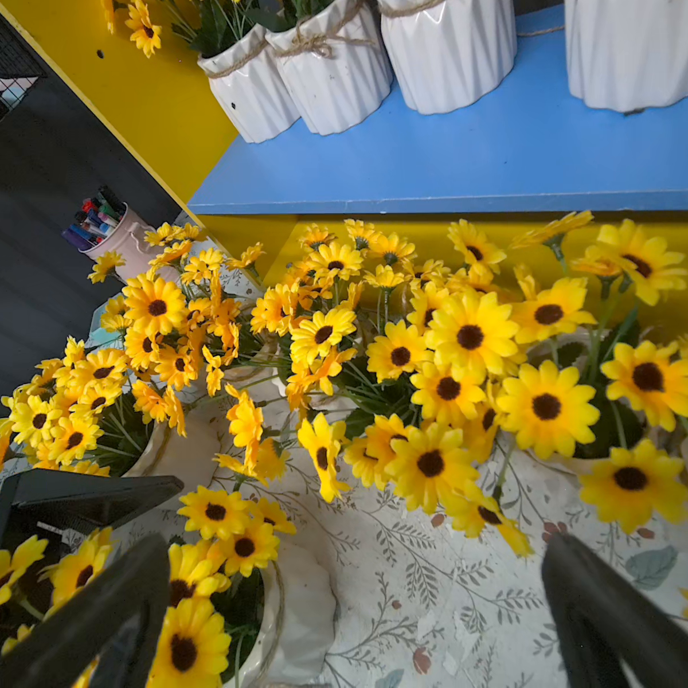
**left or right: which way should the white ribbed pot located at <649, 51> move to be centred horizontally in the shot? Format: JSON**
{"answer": "left"}

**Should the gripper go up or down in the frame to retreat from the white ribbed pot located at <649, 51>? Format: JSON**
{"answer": "down"}

